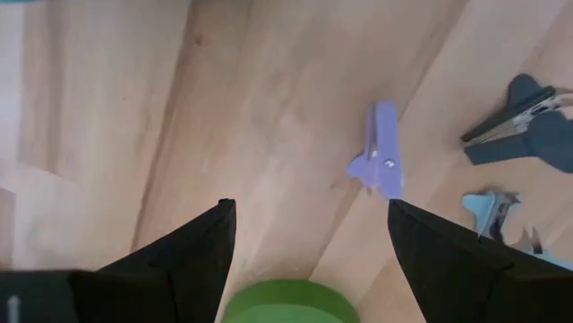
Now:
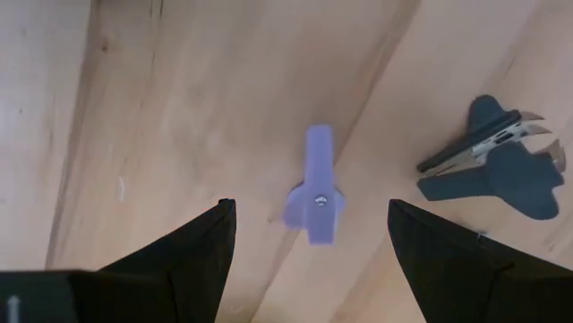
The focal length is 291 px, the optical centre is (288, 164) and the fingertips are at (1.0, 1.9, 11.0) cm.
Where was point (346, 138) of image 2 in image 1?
[401, 114]
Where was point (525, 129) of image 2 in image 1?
[559, 102]
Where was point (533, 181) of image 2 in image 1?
[570, 143]
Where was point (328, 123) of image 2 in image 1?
[388, 100]
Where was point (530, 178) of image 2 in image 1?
[568, 140]
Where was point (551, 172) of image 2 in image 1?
out of view
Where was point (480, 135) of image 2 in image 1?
[518, 108]
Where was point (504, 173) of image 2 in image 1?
[544, 138]
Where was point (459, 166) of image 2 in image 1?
[501, 134]
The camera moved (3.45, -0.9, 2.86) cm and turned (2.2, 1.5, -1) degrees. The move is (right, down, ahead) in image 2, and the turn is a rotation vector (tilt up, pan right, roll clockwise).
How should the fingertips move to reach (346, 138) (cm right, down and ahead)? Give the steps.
In image 1: (401, 114)
Lens distortion: small
Without the rotation = (401, 114) rotated by (-2.2, -1.5, 1) degrees = (392, 128)
Disparity in x = 392 - 346 = 46 px
Pixels from centre = 392 - 288 = 104 px
Depth = (focal length × move right - pixels from centre × move ahead) / disparity = (291 × 3.45 - 104 × 2.86) / 46 = (1003.95 - 297.44) / 46 = 706.51 / 46 = 15.4 cm
Right of the camera = (x - centre x) × depth / focal length = (346 - 288) × 15.4 / 291 = 3.1 cm
Down from the camera = (y - centre y) × depth / focal length = (138 - 164) × 15.4 / 291 = -1.4 cm
Offset = (right, down, depth) - fingertips = (3.1, -1.4, 15.4) - (1.0, 1.9, 11.0) = (2.1, -3.3, 4.4) cm
Between the fingers? no
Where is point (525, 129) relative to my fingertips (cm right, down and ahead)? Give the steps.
In image 1: (559, 102)
Lens distortion: small
Without the rotation = (559, 102) rotated by (-2.2, -1.5, 1) degrees = (544, 119)
Disparity in x = 544 - 525 = 19 px
Pixels from centre = 544 - 288 = 256 px
Depth = (focal length × move right - pixels from centre × move ahead) / disparity = (291 × 3.45 - 256 × 2.86) / 19 = (1003.95 - 732.16) / 19 = 271.79 / 19 = 14.3 cm
Right of the camera ≈ 11.9 cm
Down from the camera ≈ -1.7 cm
Offset = (right, down, depth) - fingertips = (11.9, -1.7, 14.3) - (1.0, 1.9, 11.0) = (10.9, -3.6, 3.3) cm
Between the fingers? no
